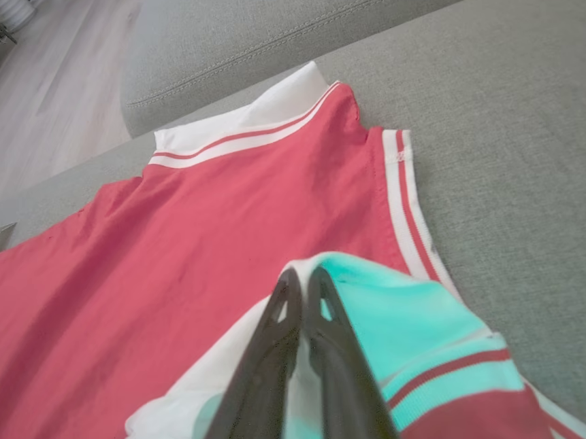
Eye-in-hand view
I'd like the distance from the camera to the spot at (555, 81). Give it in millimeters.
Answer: approximately 189 mm
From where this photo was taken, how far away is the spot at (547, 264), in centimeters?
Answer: approximately 13.9 cm
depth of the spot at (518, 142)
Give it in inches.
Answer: approximately 6.9 in
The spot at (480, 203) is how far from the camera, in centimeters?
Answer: approximately 16.4 cm
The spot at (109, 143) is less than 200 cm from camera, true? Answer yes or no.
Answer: yes
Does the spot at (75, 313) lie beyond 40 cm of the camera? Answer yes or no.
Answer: no
